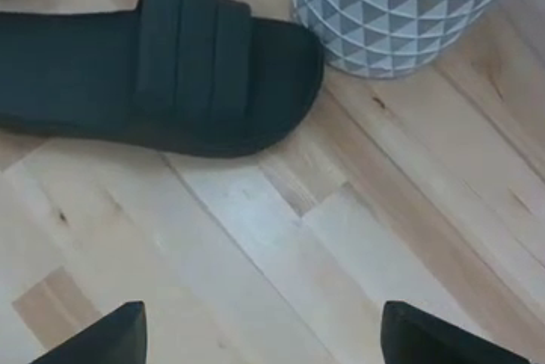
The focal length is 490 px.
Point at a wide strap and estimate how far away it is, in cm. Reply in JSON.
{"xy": [195, 23], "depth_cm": 28.8}
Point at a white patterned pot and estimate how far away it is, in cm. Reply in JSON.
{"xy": [387, 11], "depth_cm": 28.3}
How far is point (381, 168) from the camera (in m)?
0.34
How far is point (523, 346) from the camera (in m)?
0.32
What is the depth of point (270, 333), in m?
0.31
